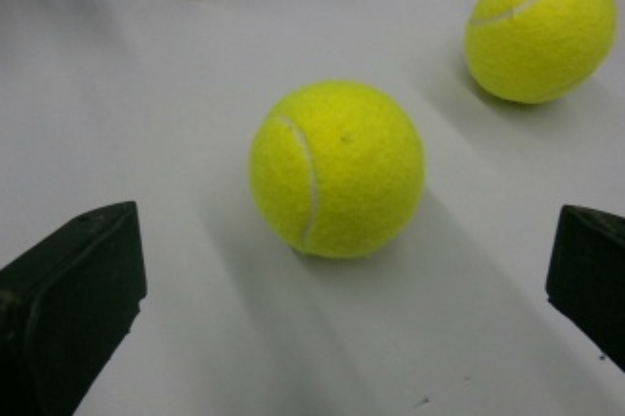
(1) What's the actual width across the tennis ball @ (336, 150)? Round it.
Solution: Somewhere near 6 cm.
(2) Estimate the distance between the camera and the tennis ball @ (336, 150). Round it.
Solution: It's about 13 cm away.
